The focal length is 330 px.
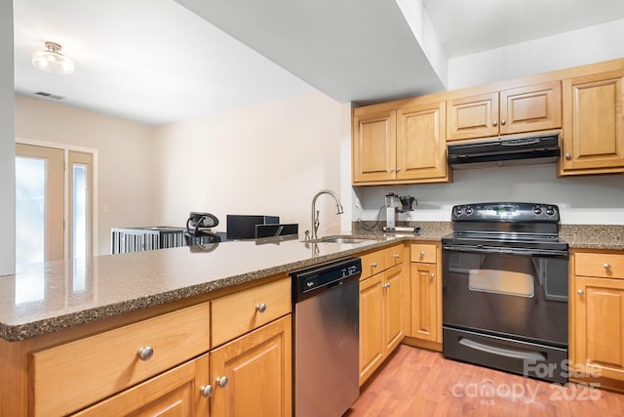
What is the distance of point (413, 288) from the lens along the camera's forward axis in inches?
101

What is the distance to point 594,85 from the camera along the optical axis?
7.29ft

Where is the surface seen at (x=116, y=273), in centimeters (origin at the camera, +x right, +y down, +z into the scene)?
(-65, 22, 109)

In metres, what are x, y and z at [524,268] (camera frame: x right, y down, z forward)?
(1.40, 0.39, 2.17)

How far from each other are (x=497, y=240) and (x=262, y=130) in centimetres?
314

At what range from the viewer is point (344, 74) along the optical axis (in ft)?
8.51

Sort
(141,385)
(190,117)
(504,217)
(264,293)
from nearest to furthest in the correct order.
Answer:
(141,385)
(264,293)
(504,217)
(190,117)

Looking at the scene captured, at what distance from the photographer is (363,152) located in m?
3.10

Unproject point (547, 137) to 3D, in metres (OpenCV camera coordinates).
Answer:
(1.63, -0.49, 2.28)

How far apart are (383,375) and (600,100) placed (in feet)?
7.72

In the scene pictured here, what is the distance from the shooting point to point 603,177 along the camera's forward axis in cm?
242

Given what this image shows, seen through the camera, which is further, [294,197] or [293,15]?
[294,197]

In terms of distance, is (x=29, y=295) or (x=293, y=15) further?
(x=293, y=15)

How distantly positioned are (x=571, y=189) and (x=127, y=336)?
3035 mm

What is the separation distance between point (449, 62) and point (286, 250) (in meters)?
2.45

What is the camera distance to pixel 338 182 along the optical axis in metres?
3.77

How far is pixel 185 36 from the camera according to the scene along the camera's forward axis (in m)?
2.66

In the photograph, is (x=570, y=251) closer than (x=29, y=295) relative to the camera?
No

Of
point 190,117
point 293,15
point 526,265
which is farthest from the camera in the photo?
point 190,117

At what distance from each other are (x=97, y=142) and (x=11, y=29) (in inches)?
171

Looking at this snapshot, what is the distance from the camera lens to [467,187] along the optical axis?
2.91m

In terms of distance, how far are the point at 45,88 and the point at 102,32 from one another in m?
1.97

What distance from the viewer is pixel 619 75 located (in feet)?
7.07
